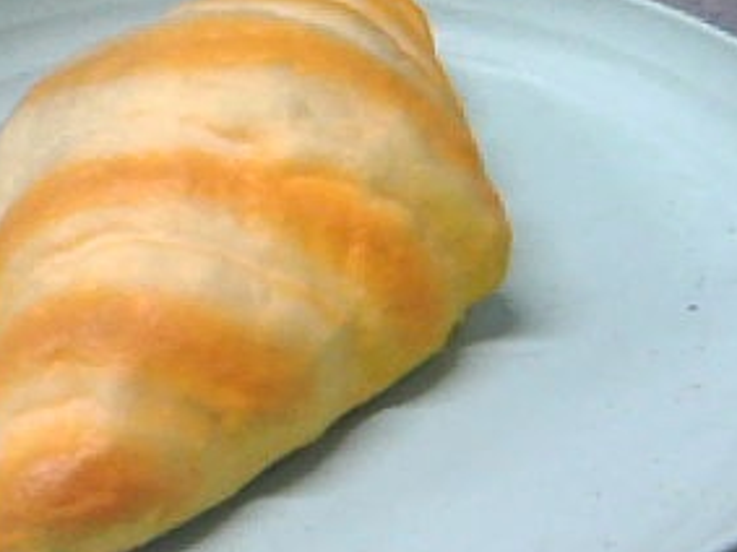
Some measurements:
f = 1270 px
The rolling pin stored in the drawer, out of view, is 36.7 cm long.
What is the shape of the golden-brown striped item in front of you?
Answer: Rounded, tapering towards one end
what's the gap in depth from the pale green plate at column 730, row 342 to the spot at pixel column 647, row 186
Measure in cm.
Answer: 4.2
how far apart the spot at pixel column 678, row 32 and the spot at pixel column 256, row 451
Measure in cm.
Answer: 14.5
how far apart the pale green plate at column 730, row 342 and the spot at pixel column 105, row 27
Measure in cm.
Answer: 15.7
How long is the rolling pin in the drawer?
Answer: The rolling pin in the drawer is 36.7 cm long.
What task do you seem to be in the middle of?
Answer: It looks like a task of picking up or placing a croissant-like pastry on a plate.
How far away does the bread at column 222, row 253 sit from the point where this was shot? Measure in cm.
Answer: 18.6
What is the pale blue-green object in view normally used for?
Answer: Serving food
